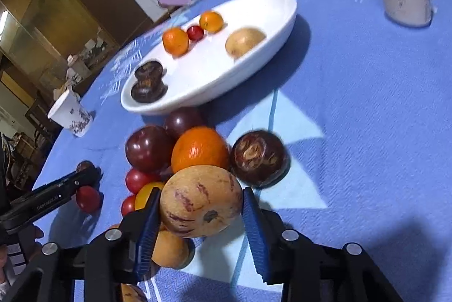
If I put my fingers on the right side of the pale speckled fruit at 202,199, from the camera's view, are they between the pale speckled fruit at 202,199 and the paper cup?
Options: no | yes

no

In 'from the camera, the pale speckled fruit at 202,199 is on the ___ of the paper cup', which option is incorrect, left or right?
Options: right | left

left

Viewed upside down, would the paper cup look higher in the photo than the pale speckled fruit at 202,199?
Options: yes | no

no

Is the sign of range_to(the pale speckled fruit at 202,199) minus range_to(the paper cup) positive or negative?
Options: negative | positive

negative

